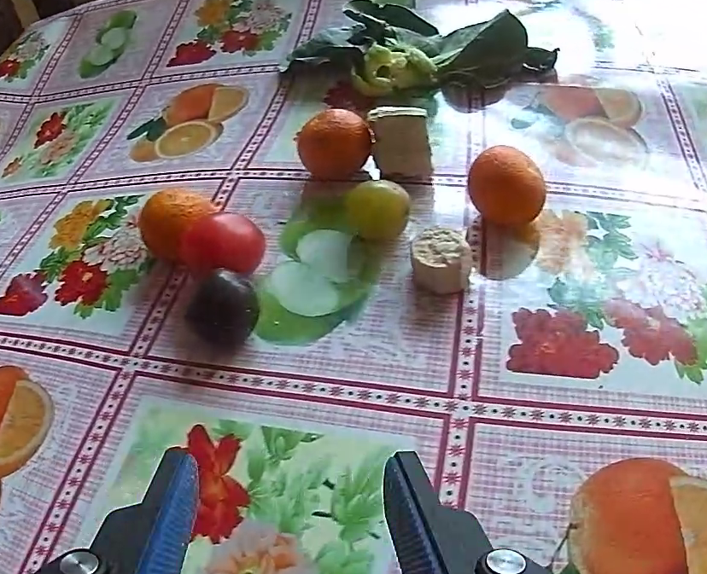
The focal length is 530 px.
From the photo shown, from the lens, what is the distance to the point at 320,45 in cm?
34.0

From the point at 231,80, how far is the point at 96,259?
0.18 meters

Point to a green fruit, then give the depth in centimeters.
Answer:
[376, 207], 20.8 centimeters

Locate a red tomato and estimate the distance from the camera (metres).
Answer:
(222,242), 0.196 metres

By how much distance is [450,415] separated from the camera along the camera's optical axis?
6.36 inches

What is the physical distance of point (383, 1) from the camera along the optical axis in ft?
1.23

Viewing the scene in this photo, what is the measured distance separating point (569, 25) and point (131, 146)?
324mm

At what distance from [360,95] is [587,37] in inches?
6.91

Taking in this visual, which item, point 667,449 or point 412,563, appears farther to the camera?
point 667,449

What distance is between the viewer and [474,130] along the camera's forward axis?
0.27 meters

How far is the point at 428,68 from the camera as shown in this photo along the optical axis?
11.36 inches

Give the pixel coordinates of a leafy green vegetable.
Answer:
(423, 48)

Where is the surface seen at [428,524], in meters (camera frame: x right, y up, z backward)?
(0.015, -0.043, -0.088)

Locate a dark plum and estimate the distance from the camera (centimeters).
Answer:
[222, 307], 17.9 centimeters

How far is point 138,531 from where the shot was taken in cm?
8.0

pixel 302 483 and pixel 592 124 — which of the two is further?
pixel 592 124

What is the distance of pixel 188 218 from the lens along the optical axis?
213mm

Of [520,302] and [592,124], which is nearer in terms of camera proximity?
[520,302]

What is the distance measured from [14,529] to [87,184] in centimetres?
22.2

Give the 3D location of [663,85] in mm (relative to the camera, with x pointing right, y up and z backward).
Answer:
(200, 130, -275)

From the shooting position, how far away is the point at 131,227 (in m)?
0.25

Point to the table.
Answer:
(614, 389)
